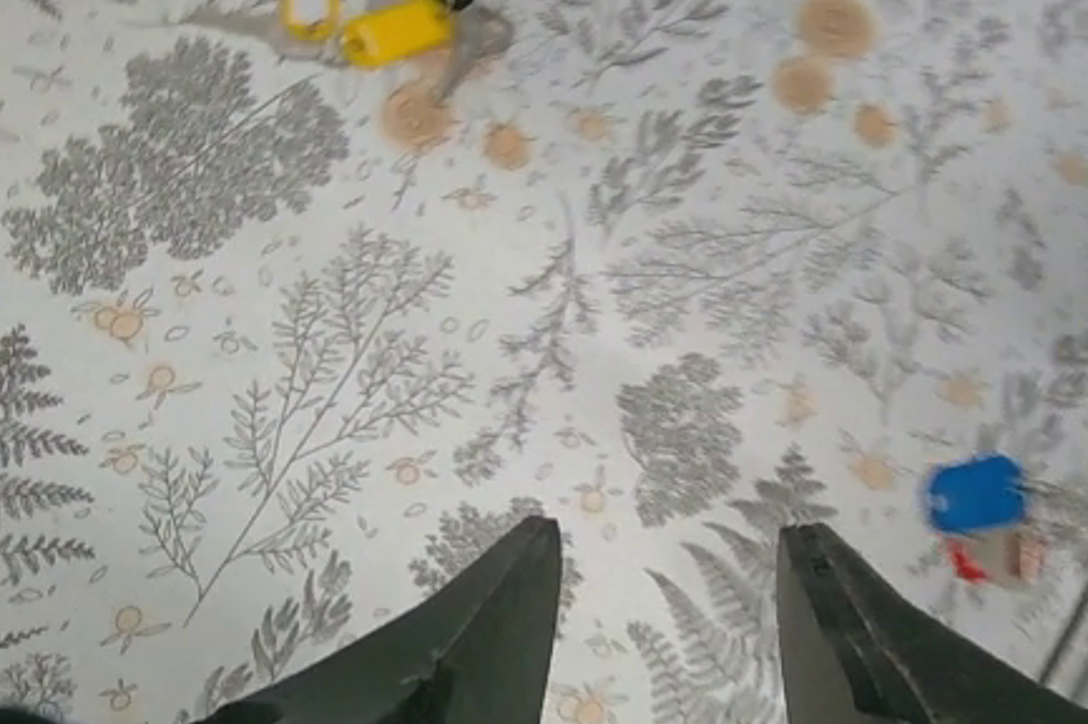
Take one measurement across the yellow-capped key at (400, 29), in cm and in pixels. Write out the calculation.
Actual size ~ 4.8 cm
Opposite edges: (342, 50), (449, 13)
Apparent size = sqrt((449 - 342)**2 + (50 - 13)**2) = 113 px
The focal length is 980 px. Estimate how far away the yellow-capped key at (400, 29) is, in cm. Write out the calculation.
Depth = focal length * actual size / apparent size = 980 * 4.8 / 113 = 41.6 cm
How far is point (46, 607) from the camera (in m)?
0.334
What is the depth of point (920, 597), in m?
0.411
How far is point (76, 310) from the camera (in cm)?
35.9
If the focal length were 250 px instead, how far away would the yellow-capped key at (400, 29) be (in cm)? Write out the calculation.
Depth = focal length * actual size / apparent size = 250 * 4.8 / 113 = 10.6 cm
